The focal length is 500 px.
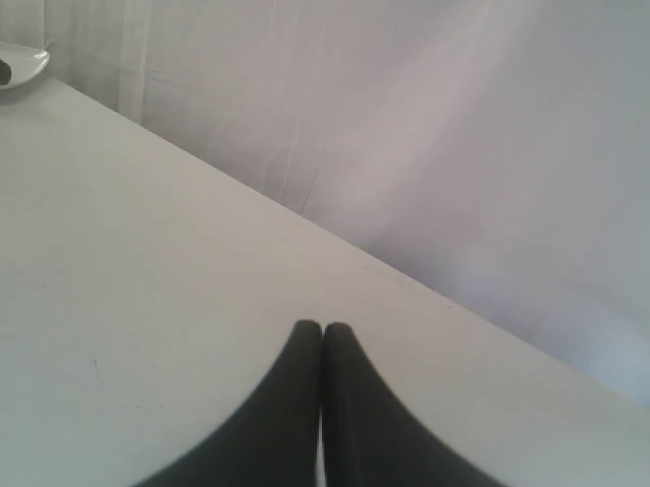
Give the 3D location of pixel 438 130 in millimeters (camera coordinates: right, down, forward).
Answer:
(142, -112, 622)

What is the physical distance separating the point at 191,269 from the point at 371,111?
303 millimetres

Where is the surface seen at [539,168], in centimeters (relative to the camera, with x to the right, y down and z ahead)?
(24.9, -5.9, 58.1)

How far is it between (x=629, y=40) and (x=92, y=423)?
0.594m

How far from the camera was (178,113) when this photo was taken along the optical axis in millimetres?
813

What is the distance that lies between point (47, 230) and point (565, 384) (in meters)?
0.613

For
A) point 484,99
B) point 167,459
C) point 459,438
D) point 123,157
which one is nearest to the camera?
point 167,459

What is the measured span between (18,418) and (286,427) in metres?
0.396

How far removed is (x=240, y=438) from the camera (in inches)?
2.74

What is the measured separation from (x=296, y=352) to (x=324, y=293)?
50.9 cm

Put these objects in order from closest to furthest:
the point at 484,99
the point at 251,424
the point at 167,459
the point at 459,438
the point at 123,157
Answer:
the point at 251,424, the point at 167,459, the point at 459,438, the point at 484,99, the point at 123,157

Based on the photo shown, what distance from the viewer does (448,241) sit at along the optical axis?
66.8 cm

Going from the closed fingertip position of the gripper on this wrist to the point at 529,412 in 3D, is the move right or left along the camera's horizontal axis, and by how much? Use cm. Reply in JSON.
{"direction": "right", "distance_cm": 21.6}

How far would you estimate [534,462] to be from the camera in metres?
0.476

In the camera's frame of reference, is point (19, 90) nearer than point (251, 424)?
No

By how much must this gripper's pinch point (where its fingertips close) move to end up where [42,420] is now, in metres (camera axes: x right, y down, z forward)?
(-0.211, 0.119, 0.260)

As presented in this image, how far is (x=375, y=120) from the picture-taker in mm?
658

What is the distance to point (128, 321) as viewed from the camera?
483 millimetres

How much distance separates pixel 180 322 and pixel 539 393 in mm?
398

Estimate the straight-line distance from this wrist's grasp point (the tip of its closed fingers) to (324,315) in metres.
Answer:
0.455

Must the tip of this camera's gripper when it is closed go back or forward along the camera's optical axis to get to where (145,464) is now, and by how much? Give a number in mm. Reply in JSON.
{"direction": "forward", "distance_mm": 254}

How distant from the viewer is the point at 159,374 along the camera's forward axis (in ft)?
1.450

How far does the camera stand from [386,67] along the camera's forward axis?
2.050 feet

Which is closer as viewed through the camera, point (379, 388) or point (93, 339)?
point (379, 388)

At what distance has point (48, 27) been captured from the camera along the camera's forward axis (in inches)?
34.82

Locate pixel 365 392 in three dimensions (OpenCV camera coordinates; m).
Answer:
(0.007, 0.029, 0.084)
